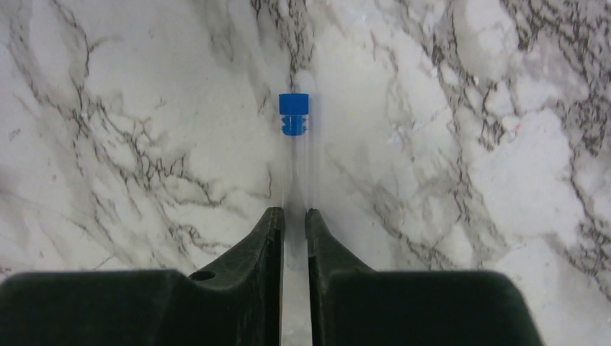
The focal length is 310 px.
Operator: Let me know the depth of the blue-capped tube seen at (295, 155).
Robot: I'd estimate 148 mm.
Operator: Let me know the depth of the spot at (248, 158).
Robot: I'd estimate 151 mm.
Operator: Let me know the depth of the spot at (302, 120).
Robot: I'd estimate 141 mm.
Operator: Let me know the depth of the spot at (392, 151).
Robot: I'd estimate 142 mm.
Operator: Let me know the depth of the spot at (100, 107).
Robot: I'd estimate 154 mm.
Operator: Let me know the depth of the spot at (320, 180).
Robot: I'd estimate 149 mm.
